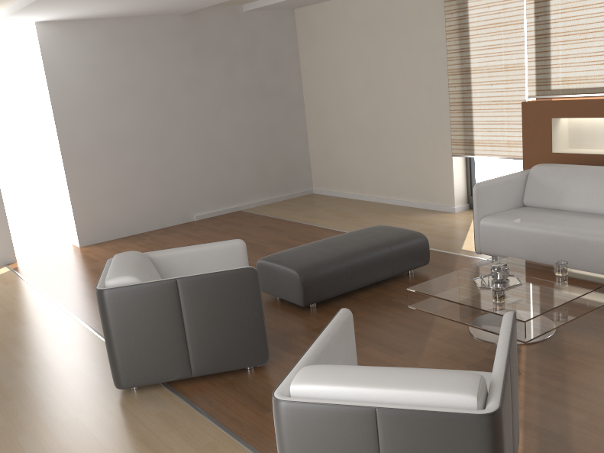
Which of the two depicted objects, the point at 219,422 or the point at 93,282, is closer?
the point at 219,422

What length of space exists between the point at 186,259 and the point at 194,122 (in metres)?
4.38

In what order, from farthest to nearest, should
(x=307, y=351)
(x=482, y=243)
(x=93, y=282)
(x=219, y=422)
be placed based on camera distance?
(x=93, y=282) → (x=482, y=243) → (x=219, y=422) → (x=307, y=351)

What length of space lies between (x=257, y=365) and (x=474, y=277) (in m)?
1.51

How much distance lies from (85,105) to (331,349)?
5968 mm

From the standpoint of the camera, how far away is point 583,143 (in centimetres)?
627

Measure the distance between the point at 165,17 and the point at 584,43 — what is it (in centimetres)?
477

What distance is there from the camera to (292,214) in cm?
845

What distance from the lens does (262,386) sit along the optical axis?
3820 millimetres

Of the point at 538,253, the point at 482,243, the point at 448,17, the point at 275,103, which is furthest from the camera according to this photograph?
the point at 275,103

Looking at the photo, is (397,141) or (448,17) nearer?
(448,17)

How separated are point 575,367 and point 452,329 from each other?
87 centimetres

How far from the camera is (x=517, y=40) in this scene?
644cm

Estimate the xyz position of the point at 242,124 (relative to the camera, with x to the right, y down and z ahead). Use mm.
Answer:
(-783, -1332, 8962)

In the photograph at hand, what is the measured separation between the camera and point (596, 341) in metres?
3.93

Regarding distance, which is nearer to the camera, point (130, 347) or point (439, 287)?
point (130, 347)

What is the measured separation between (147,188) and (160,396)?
4.81m

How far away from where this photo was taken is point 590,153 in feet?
19.7

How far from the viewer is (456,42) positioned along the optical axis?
704cm

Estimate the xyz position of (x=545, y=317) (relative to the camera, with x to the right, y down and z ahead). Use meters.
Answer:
(1.41, 0.53, 3.89)

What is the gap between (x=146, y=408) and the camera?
3.72 meters

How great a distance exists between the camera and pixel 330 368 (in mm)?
2314

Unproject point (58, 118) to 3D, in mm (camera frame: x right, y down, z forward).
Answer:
(-2712, -1204, 7614)
